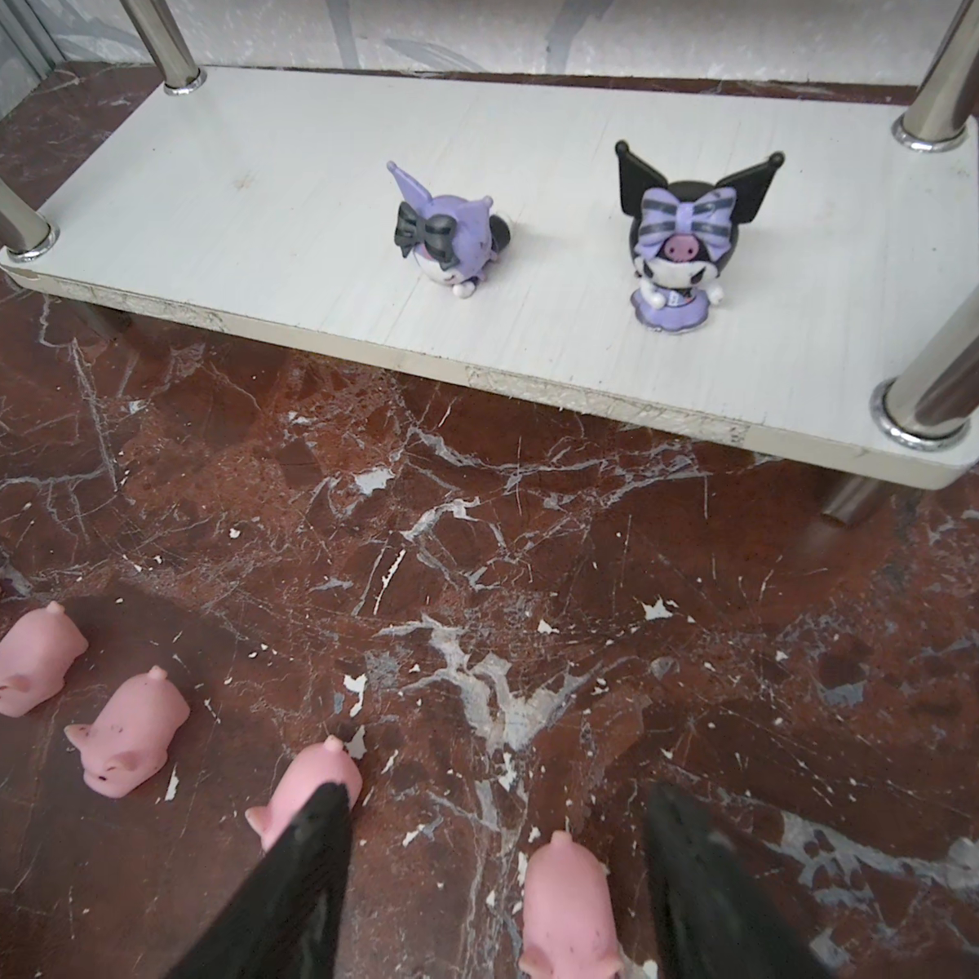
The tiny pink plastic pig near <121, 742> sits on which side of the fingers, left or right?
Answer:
left
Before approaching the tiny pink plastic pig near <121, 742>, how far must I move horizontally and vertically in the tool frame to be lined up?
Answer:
left 15 cm, down 10 cm
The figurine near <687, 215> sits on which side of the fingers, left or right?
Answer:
right
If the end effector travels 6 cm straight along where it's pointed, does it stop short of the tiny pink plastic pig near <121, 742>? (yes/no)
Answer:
yes
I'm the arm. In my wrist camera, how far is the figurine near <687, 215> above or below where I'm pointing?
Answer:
up 8 cm
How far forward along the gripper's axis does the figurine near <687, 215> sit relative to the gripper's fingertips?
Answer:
14 cm
